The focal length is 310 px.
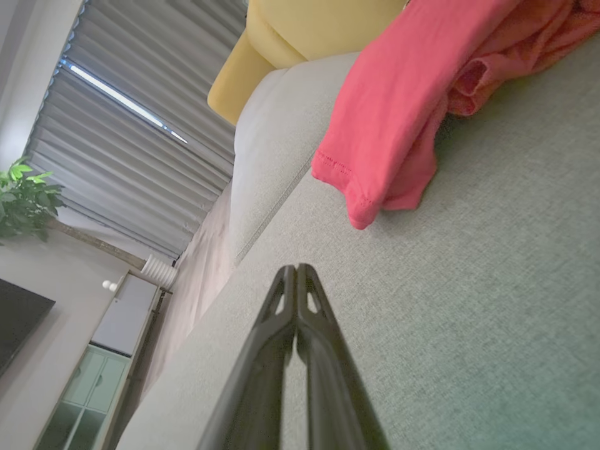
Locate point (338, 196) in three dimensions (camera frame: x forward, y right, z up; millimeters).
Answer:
(296, 36, 26)

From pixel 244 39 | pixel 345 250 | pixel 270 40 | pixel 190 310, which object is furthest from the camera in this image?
pixel 244 39

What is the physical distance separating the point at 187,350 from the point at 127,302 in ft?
8.592

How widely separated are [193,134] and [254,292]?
11.833 feet

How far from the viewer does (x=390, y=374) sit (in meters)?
0.157

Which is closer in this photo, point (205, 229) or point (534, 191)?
point (534, 191)

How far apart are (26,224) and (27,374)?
4.868 feet

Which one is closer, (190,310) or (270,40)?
(270,40)

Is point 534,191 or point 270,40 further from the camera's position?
point 270,40

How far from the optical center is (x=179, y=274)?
3320 millimetres

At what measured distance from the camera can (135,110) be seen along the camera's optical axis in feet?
11.090

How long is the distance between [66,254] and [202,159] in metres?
1.759

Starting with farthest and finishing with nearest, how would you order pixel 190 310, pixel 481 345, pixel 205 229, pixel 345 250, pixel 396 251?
1. pixel 205 229
2. pixel 190 310
3. pixel 345 250
4. pixel 396 251
5. pixel 481 345

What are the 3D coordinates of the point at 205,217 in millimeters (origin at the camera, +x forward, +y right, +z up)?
(3908, -1203, 88)

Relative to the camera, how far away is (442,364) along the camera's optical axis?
14.1 cm

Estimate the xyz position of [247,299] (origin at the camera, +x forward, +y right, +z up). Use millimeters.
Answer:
(340, -59, -84)

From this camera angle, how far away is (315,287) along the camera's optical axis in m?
0.092

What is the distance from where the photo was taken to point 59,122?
130.24 inches

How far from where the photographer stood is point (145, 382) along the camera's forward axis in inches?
85.15

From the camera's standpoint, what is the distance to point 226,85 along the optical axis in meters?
2.619

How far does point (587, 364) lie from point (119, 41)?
4019mm

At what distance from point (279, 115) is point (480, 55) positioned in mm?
792

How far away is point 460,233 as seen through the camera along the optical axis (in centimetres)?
16.8
